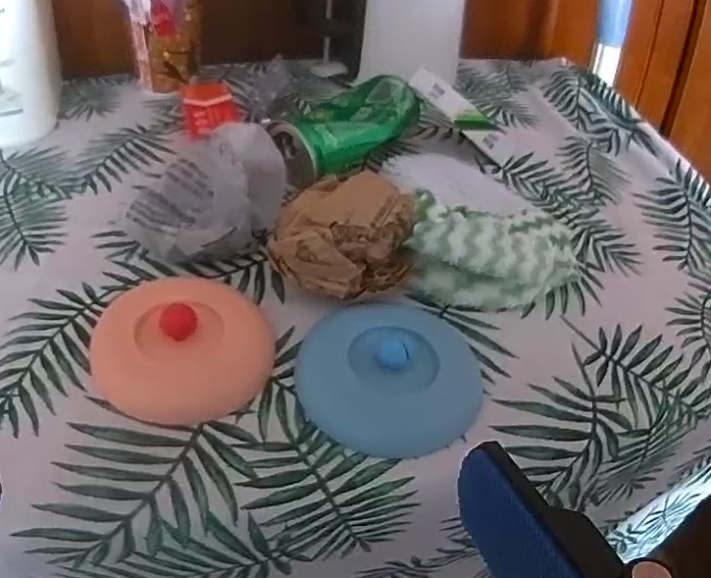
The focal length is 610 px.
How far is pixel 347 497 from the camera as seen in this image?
0.259m

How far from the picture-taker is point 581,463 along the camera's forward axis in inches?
11.87

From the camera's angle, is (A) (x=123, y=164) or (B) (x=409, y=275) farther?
(A) (x=123, y=164)

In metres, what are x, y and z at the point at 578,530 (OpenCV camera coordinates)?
(0.037, 0.037, 0.087)

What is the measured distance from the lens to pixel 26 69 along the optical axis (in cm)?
41.2

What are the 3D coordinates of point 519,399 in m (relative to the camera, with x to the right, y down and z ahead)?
(0.089, 0.057, 0.310)

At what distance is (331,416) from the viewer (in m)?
0.281

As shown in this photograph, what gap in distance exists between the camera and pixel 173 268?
1.158 feet

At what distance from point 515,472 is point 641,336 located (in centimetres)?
29.7

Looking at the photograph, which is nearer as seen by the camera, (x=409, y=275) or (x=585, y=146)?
(x=409, y=275)

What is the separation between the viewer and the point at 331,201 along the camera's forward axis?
314mm

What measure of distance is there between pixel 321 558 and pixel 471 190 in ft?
0.871

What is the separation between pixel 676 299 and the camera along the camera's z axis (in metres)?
0.392

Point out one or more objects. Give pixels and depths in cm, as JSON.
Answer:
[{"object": "orange silicone lid", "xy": [181, 347], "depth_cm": 29.2}, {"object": "crumpled brown paper ball", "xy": [345, 234], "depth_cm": 30.2}]

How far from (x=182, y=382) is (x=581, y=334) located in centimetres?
23.3

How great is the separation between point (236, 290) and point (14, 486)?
0.546 ft

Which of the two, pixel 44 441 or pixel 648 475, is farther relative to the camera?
pixel 648 475

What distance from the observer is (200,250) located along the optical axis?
33.1 cm
